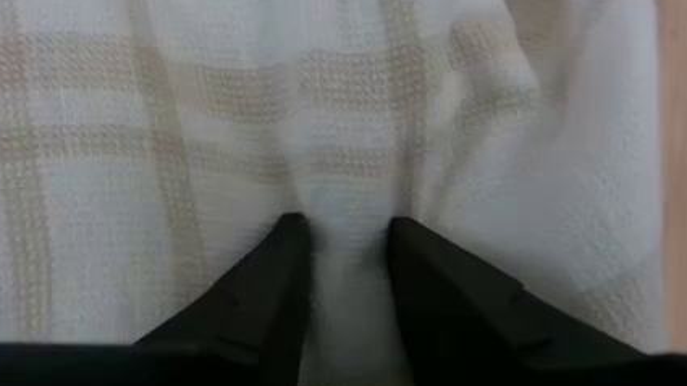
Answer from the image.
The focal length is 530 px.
line length pixel (x=167, y=0) to the towel @ (x=91, y=109): 1.1 in
line length pixel (x=327, y=265) to pixel (x=409, y=380): 1.0 in
line length pixel (x=144, y=213) to pixel (x=317, y=367): 1.7 in
line length pixel (x=671, y=58) to pixel (x=25, y=234): 5.4 in
